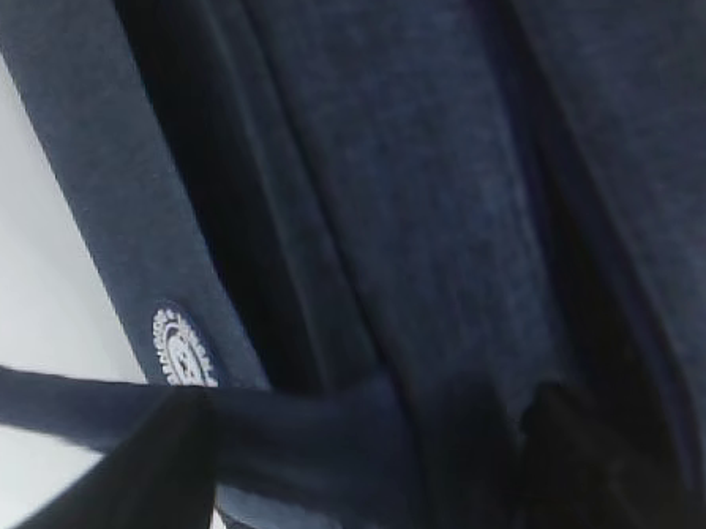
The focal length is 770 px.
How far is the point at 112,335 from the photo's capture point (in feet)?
0.926

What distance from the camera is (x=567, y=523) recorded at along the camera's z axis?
0.323ft

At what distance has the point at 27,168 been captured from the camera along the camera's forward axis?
0.275 m

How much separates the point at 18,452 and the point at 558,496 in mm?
222

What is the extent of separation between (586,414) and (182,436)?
5.3 cm

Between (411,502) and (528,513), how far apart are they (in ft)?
0.067

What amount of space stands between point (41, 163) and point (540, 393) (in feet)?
0.727

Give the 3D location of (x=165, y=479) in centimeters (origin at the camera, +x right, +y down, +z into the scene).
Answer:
(-2.2, 2.5, 9.4)

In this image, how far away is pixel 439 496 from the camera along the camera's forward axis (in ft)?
0.344

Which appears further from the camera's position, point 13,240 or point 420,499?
point 13,240

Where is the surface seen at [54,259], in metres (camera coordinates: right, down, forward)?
(-0.106, -0.002, 0.277)

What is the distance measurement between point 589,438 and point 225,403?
0.053 m

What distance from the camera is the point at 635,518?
0.081m

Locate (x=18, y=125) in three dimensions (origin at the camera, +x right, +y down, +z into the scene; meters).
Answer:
(-0.118, -0.049, 0.274)

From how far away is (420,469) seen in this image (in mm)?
104

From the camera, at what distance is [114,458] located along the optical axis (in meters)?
0.095

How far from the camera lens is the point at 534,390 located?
0.364 feet

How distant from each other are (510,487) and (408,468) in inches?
0.63

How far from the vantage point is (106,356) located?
281mm
